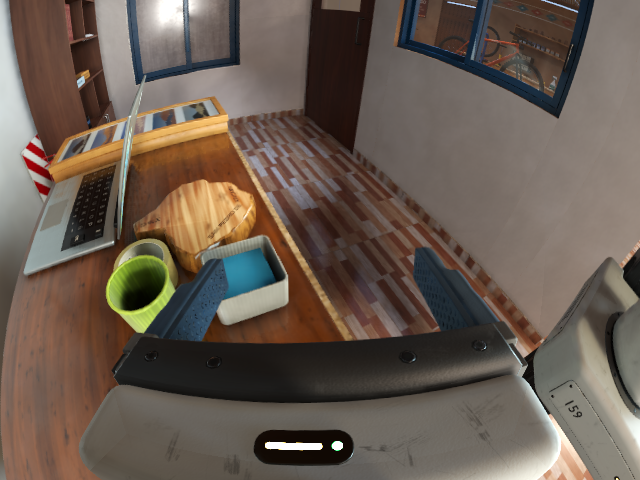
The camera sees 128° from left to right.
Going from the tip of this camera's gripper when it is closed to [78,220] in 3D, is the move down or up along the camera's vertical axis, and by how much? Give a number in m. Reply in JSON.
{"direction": "up", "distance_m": 0.058}

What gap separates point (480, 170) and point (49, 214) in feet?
5.478

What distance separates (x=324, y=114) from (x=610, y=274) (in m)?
2.558

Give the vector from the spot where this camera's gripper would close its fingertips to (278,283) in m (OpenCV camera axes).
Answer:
(-0.050, 0.037, 0.183)

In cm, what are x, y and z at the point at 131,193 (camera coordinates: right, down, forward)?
(-42.8, -10.6, 54.8)

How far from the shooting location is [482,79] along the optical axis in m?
1.047

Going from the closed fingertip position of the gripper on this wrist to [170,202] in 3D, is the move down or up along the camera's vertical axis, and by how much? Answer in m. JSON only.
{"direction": "up", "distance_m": 0.085}

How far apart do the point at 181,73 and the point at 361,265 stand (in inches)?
87.83

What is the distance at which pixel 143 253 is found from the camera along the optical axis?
0.399 m

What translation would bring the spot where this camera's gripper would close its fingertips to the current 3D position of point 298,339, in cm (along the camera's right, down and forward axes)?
(-2.7, 11.3, 19.4)

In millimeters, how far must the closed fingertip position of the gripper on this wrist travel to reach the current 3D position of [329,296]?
1161

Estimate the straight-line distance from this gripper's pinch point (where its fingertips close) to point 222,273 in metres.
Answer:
0.056

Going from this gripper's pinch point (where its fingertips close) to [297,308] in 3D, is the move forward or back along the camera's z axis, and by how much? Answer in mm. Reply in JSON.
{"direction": "forward", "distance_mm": 228}

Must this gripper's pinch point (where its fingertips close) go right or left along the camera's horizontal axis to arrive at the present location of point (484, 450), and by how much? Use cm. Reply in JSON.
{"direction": "right", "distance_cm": 3.2}

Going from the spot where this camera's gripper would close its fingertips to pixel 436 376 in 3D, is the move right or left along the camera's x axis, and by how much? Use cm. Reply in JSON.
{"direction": "right", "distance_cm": 2.8}

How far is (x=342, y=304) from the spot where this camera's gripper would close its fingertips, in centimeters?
114.6

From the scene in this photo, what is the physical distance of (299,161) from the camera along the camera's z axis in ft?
6.998

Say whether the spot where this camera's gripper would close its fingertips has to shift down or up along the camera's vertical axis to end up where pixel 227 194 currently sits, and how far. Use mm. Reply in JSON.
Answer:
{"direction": "up", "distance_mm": 99}

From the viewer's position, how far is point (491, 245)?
1.310m

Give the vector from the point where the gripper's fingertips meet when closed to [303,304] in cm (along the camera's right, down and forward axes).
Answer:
(-2.3, 7.4, 23.3)
